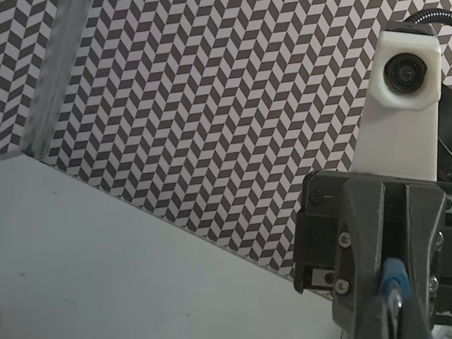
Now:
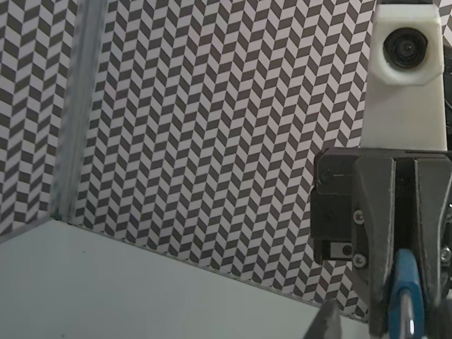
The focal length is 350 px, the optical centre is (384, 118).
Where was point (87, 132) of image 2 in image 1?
[72, 69]
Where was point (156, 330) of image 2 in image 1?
[124, 282]
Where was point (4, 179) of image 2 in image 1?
out of view
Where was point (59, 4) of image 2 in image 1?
out of view
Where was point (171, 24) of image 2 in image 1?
out of view
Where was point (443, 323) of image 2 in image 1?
on the gripper
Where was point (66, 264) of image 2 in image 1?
[33, 202]
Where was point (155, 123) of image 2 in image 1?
[146, 70]
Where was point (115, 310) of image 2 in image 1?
[81, 255]
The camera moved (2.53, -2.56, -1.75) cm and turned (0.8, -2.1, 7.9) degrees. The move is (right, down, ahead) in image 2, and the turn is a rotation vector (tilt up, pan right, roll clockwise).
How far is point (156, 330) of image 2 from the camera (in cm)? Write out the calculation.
Same point in image 1: (124, 282)
Lens distortion: small, but non-square pixels can throw off triangulation
Depth by eye ≈ 56.4 cm
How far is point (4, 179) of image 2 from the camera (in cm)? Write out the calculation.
Same point in image 1: out of view, so can't triangulate
Depth by eye ≈ 63.1 cm
